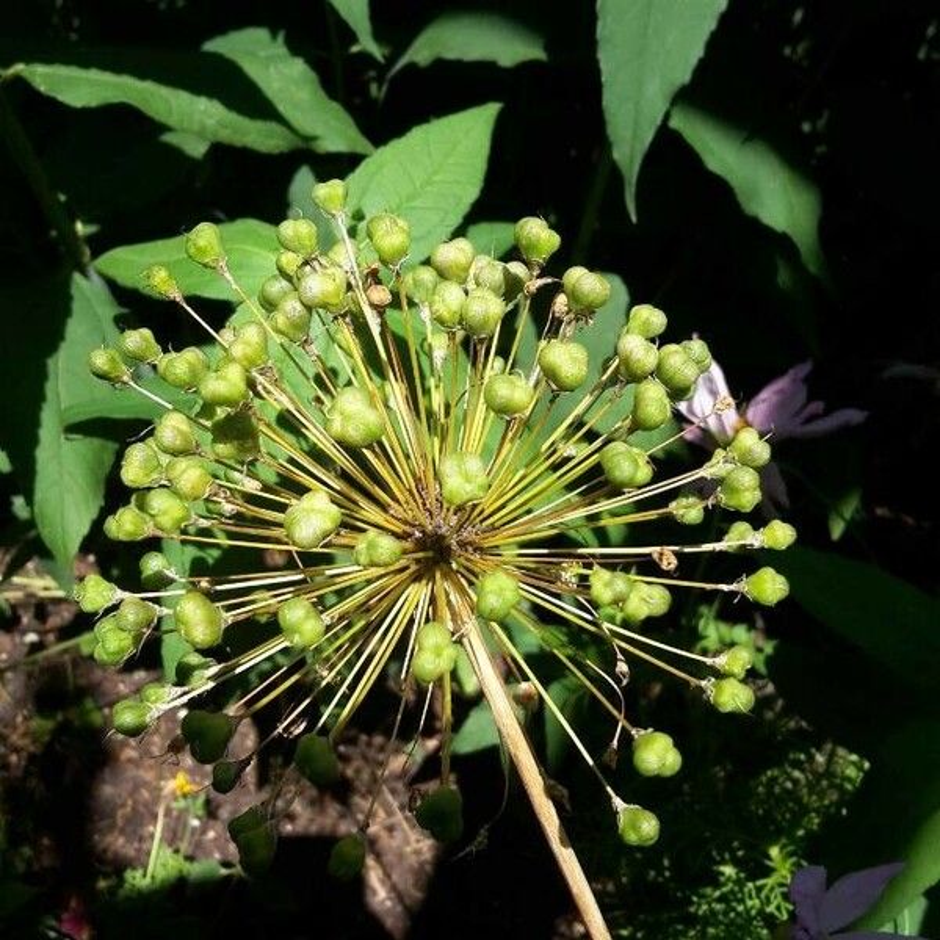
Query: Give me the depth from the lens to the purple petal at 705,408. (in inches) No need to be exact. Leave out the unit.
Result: 15
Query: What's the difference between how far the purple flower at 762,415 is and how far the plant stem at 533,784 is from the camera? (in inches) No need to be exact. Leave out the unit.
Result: 5
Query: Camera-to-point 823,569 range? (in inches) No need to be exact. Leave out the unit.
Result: 13
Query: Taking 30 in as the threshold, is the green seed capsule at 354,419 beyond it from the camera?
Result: no
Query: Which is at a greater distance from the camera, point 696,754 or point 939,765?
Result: point 696,754
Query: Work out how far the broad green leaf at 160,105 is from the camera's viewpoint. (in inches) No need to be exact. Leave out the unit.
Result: 13
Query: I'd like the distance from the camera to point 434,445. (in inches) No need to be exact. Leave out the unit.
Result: 11
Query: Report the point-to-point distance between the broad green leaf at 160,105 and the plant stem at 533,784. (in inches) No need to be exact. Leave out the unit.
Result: 6
